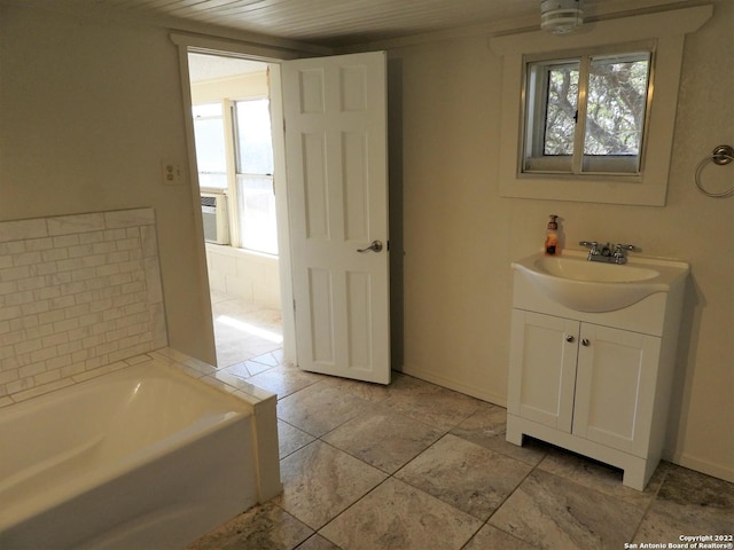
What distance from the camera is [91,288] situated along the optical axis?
2.43 meters

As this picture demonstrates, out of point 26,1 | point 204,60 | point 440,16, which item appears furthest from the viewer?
point 204,60

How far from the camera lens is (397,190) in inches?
126

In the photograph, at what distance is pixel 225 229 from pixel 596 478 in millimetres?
4047

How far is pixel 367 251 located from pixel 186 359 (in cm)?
116

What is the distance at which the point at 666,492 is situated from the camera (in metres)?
2.25

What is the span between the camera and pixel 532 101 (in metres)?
2.65

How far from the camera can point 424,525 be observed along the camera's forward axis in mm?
2068

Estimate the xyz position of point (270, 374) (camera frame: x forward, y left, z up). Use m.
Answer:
(3.48, 0.64, -0.66)

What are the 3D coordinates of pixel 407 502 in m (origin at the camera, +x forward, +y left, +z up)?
(2.20, -0.17, -0.96)

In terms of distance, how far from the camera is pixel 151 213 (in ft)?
8.49

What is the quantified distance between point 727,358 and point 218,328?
354cm

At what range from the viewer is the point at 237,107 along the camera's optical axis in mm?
4898

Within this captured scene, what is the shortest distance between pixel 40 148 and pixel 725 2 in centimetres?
282

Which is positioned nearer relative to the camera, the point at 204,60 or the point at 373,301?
the point at 373,301

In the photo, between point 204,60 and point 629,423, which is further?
point 204,60

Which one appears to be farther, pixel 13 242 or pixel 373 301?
pixel 373 301

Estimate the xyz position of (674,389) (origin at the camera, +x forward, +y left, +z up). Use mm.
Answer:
(2404, -1415, -524)

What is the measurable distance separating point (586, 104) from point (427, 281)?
1.31 meters

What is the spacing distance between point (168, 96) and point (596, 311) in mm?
2218

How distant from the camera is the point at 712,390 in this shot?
2312 mm

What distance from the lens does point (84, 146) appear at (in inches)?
91.3

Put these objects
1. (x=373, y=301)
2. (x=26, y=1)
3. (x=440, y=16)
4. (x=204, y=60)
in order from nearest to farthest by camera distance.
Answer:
(x=26, y=1)
(x=440, y=16)
(x=373, y=301)
(x=204, y=60)
